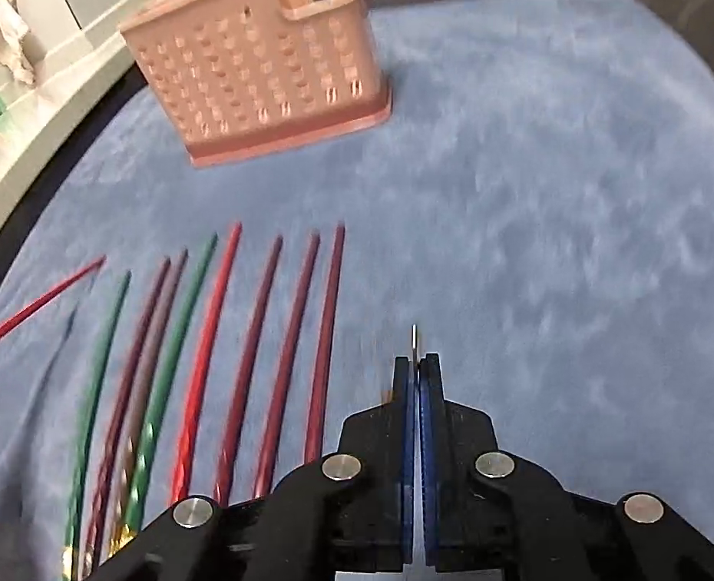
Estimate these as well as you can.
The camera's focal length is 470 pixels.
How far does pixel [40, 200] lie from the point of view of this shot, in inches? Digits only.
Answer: 21.1
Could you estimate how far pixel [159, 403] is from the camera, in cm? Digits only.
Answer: 25.0
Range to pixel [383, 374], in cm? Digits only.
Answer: 22.4
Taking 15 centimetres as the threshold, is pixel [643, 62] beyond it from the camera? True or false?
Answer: True
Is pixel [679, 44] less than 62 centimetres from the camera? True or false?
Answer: True
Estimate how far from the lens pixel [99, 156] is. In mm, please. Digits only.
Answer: 511
